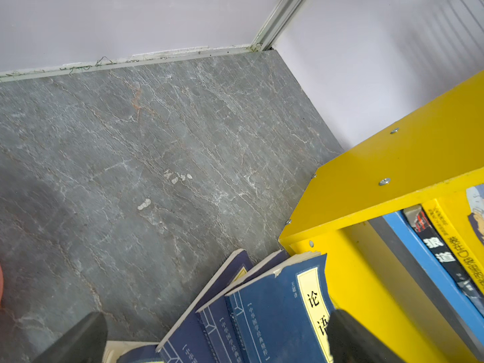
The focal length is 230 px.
**Question:** To set a block down between the yellow title label at pixel (309, 277) and the yellow cartoon book at pixel (476, 220) in the image, which side of the yellow title label at pixel (309, 277) should it go on, right or left?
**Answer:** Right

**Question:** To bring the yellow title label at pixel (309, 277) horizontally closer to the yellow cartoon book at pixel (476, 220), is moving it leftward in the image the wrong way?
**Answer:** Yes

